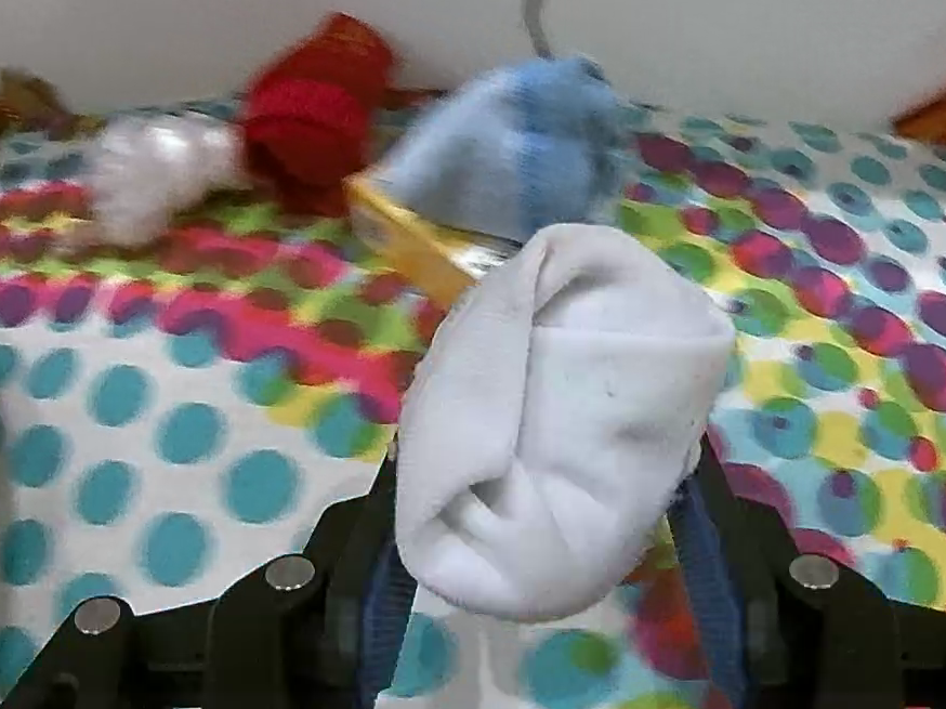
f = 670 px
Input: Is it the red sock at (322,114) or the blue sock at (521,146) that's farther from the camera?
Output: The red sock.
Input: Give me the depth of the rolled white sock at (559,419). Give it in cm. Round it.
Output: 9 centimeters.
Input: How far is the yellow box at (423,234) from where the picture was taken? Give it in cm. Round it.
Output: 22 centimeters.
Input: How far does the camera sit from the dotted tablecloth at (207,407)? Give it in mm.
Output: 198 millimeters.
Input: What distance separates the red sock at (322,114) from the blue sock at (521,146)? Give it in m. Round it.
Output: 0.10 meters.
